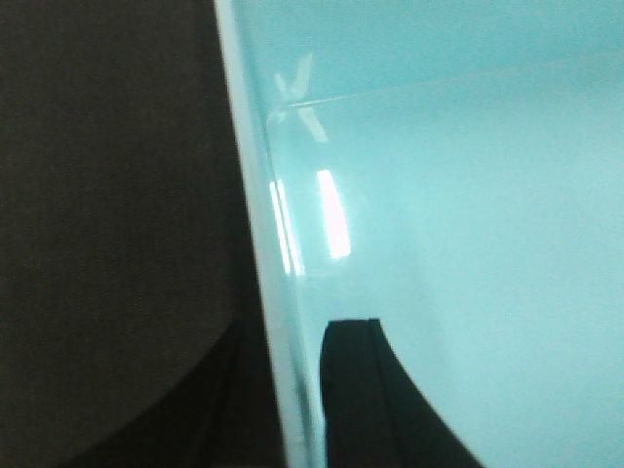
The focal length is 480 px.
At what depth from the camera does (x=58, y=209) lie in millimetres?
229

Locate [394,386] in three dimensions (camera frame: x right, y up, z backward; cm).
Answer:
(1.6, -2.9, -8.1)

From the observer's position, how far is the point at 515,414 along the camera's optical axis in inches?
7.55

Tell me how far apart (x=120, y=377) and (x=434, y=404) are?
13.5 centimetres

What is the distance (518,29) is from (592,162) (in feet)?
0.220

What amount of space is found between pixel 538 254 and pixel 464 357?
5.4 centimetres

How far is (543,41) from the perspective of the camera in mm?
213

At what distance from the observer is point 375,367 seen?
0.086m

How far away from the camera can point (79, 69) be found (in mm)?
244

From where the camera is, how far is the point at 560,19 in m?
0.202

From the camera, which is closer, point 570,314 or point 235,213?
point 570,314

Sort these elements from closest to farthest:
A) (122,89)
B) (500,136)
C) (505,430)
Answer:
(505,430)
(500,136)
(122,89)

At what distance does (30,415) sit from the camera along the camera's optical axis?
0.212 meters

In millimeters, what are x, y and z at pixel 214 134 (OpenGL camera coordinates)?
(-43, 39, -239)

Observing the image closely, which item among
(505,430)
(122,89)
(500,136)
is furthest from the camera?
(122,89)

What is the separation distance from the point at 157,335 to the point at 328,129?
121 millimetres

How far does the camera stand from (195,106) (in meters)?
0.242

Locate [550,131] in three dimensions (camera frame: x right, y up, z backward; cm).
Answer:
(11.2, 3.7, -21.8)

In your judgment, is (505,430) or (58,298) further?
(58,298)

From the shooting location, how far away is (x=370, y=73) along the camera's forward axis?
0.687ft

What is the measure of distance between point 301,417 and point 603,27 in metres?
0.208

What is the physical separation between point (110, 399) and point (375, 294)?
125mm
